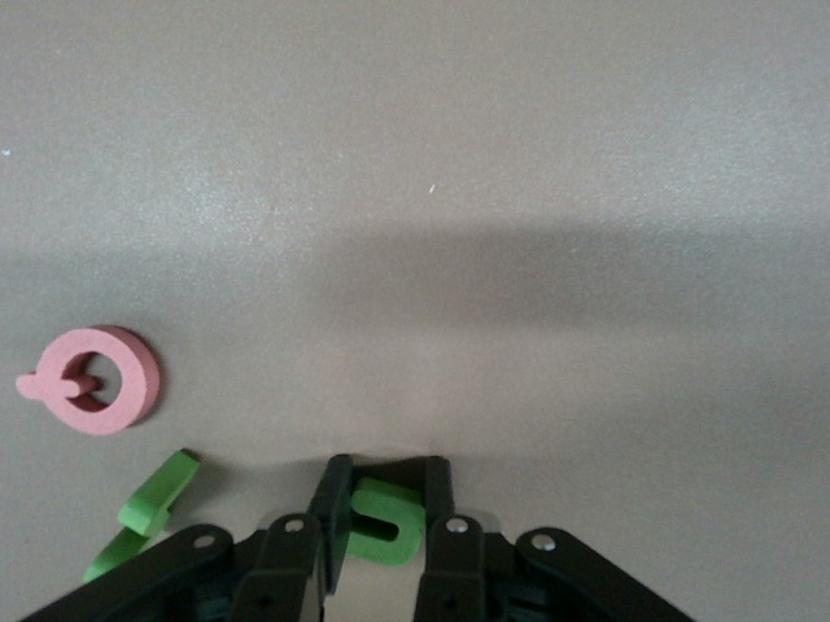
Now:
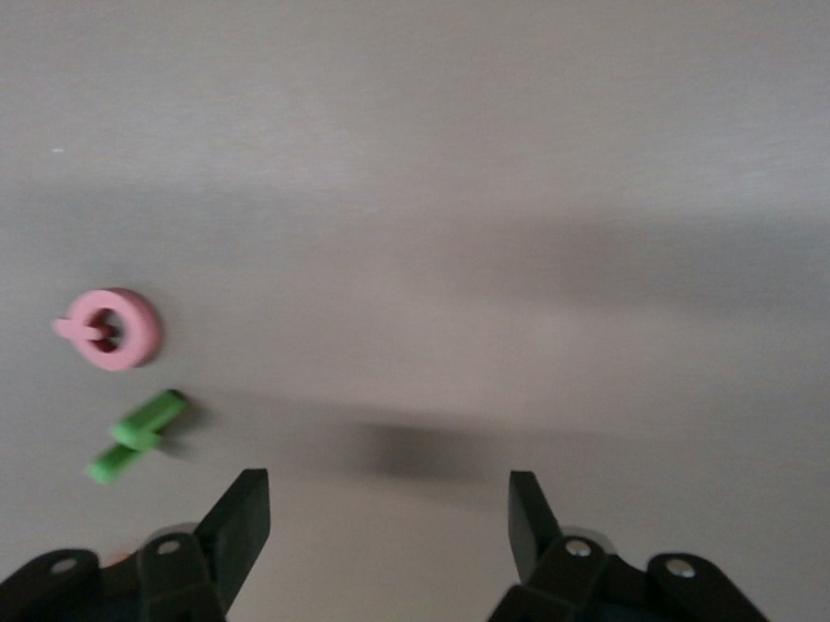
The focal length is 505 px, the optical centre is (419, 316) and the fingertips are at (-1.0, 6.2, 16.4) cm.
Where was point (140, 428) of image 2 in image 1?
[153, 505]
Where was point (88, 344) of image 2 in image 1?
[67, 403]
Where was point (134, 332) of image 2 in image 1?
[127, 380]
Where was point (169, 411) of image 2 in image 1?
[182, 478]
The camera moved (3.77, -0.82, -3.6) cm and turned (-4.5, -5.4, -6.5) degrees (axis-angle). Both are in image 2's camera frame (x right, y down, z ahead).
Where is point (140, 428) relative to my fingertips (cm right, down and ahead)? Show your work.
In image 1: (153, 505)
Lens distortion: small
Without the rotation = (153, 505) rotated by (4.5, 5.4, 6.5) degrees = (200, 428)
Disparity in x = 200 - 140 = 60 px
Pixels from centre = 200 - 419 = -219 px
Depth = (focal length * move right - pixels from centre * move ahead) / disparity = (505 * 3.77 - (-219) * (-3.6)) / 60 = (1903.85 - 788.4) / 60 = 1115.45 / 60 = 18.6 cm
Right of the camera = (x - centre x) * depth / focal length = (140 - 419) * 18.6 / 505 = -10.3 cm
Down from the camera = (y - centre y) * depth / focal length = (428 - 316) * 18.6 / 505 = 4.1 cm
Offset = (right, down, depth) - fingertips = (-10.3, 4.1, 18.6) - (-1.0, 6.2, 16.4) = (-9.3, -2.1, 2.2) cm
Is that point where the fingertips would close? no
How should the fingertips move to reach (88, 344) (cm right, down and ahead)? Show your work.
In image 1: (67, 403)
Lens distortion: small
Without the rotation = (67, 403) rotated by (4.5, 5.4, 6.5) degrees = (131, 324)
Disparity in x = 131 - 88 = 43 px
Pixels from centre = 131 - 419 = -288 px
Depth = (focal length * move right - pixels from centre * move ahead) / disparity = (505 * 3.77 - (-288) * (-3.6)) / 43 = (1903.85 - 1036.8) / 43 = 867.05 / 43 = 20.2 cm
Right of the camera: about -13.4 cm
Down from the camera: about 1.1 cm
Offset = (right, down, depth) - fingertips = (-13.4, 1.1, 20.2) - (-1.0, 6.2, 16.4) = (-12.4, -5.1, 3.8) cm
Is that point where the fingertips would close? no
